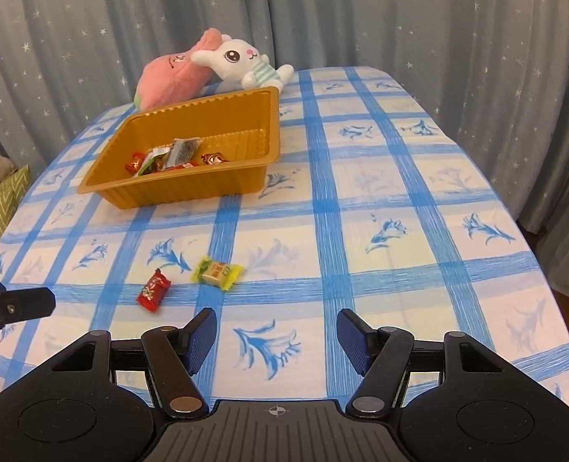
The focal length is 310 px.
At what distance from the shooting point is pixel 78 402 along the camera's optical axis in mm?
48

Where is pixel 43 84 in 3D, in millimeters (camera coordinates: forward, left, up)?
(696, 771, 483)

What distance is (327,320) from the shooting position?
0.820 ft

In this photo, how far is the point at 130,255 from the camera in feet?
1.091

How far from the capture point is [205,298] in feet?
0.921

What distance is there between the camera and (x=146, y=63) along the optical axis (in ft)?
2.410

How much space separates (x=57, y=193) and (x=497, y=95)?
1.247m

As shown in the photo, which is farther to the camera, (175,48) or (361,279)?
(175,48)

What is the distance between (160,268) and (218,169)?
4.83 inches

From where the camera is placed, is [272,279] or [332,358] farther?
[272,279]

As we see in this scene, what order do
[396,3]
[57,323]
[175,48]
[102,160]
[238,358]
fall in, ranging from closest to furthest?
[238,358] < [57,323] < [102,160] < [396,3] < [175,48]

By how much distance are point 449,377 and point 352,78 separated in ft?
2.349

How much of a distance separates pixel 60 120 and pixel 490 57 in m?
1.428

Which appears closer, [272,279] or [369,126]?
[272,279]

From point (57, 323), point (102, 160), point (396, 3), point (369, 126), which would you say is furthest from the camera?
point (396, 3)

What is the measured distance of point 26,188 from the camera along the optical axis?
80.1 cm

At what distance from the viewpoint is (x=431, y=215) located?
319mm

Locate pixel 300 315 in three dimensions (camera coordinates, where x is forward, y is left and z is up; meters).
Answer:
(0.256, -0.014, -0.071)

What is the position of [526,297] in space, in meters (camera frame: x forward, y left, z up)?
(0.225, -0.230, -0.061)

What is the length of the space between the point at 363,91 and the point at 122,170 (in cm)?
48.1

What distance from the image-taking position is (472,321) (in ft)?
0.736

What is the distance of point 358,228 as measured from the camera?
32.1cm

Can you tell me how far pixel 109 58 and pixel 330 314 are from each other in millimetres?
904
